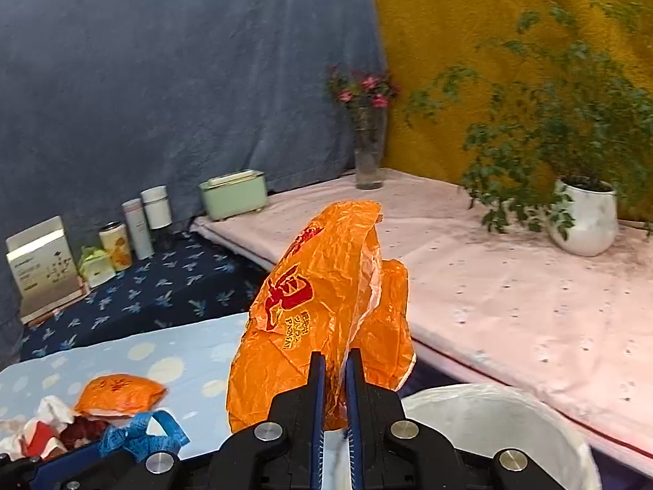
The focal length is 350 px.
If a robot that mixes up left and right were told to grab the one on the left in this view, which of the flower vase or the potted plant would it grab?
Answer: the potted plant
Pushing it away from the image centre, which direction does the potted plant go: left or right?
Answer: right
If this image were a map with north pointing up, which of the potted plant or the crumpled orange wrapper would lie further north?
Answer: the potted plant
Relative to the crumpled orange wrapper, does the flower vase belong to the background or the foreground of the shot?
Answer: the background
